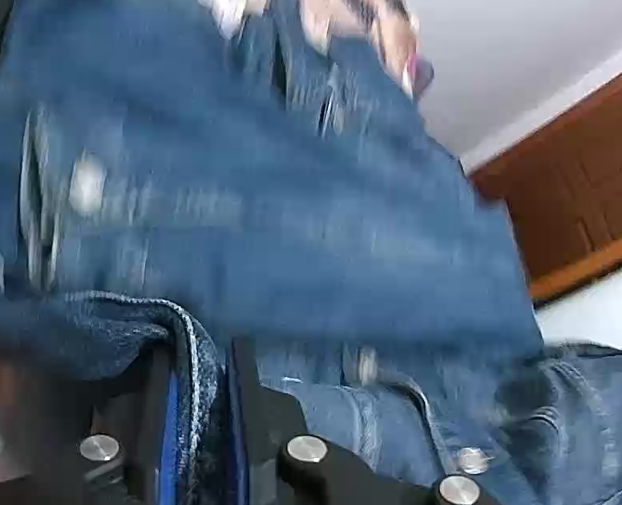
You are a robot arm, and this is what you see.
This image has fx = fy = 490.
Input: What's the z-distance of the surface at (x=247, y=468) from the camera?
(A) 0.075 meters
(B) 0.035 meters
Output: A
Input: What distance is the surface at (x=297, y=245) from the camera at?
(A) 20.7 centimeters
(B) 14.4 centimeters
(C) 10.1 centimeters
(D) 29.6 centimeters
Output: D
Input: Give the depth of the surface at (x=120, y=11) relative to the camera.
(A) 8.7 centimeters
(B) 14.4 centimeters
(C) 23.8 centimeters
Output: C
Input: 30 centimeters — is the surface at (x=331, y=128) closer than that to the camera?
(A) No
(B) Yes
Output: A
